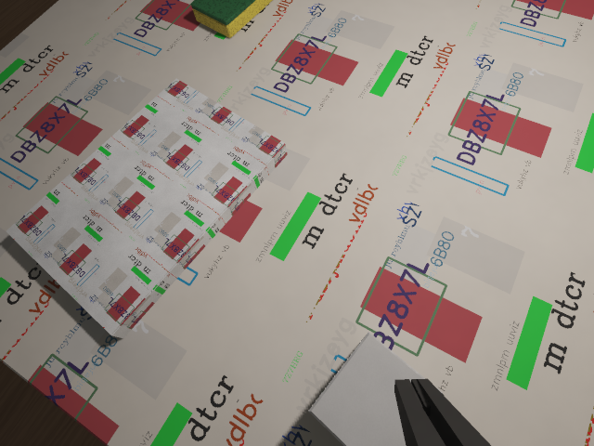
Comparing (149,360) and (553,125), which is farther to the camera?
(553,125)

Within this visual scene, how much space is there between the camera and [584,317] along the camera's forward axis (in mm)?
296

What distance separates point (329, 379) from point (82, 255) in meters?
0.25

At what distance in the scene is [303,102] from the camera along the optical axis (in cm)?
41.0

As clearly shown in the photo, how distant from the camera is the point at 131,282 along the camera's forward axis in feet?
1.04

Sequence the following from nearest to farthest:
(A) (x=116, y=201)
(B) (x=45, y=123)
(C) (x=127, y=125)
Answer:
(A) (x=116, y=201)
(C) (x=127, y=125)
(B) (x=45, y=123)

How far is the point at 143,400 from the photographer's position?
11.60 inches

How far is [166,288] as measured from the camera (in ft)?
1.08

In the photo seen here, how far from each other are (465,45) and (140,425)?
0.51 m

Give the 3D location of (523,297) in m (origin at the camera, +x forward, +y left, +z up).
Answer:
(0.306, -0.192, -0.063)

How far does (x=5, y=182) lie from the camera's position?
0.40m

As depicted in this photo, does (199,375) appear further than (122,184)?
No

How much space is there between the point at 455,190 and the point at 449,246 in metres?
0.06

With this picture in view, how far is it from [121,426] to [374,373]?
21.0cm

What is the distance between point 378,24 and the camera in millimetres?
452

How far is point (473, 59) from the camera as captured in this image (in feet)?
1.37

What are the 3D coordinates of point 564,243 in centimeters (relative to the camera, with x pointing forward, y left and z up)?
(32.2, -23.9, -1.9)

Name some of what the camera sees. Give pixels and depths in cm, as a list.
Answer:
- block (365,397): 22.3 cm
- book (147,203): 34.8 cm
